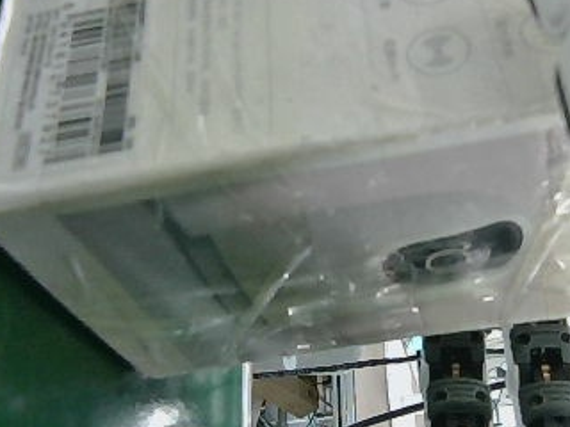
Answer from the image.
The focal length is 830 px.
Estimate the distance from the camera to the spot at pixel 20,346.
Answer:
Approximately 17.2 centimetres
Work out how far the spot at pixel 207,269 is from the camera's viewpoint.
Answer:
Approximately 18.3 centimetres
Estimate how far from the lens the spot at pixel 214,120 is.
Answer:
Approximately 16.3 centimetres
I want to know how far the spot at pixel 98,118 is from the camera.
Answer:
Approximately 17.1 centimetres
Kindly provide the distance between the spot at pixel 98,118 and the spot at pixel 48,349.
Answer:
Approximately 5.2 centimetres
